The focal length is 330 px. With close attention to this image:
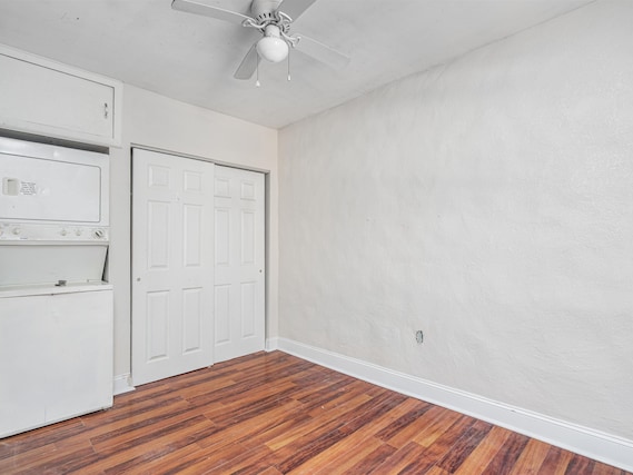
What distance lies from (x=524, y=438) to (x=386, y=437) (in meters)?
0.87

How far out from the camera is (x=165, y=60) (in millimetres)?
2581

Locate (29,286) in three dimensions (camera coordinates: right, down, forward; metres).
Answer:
(-2.07, 0.35, 2.50)

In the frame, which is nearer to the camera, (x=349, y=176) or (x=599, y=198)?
(x=599, y=198)

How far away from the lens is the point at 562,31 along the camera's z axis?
201cm

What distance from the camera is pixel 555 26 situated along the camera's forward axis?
204cm

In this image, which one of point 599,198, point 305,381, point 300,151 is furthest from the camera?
point 300,151

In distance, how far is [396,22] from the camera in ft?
6.90

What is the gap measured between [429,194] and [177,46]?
2153mm

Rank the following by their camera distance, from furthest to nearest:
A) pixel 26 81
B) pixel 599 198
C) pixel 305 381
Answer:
pixel 305 381, pixel 26 81, pixel 599 198

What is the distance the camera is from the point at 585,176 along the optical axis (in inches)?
75.7

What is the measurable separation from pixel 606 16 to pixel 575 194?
1.02 m

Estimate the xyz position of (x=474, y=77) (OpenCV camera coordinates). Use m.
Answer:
(1.16, -1.17, 2.40)

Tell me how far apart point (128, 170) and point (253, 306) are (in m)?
1.91

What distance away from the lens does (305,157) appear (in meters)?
3.74

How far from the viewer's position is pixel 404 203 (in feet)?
9.25

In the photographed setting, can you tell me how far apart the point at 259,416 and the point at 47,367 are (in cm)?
150

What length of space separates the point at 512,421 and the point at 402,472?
35.7 inches

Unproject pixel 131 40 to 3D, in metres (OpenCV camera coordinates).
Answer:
(-1.26, -1.35, 2.34)

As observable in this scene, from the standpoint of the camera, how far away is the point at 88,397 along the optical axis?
2508mm

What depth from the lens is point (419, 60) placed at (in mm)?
2554

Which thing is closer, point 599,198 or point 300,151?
point 599,198

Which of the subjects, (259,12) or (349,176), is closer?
(259,12)
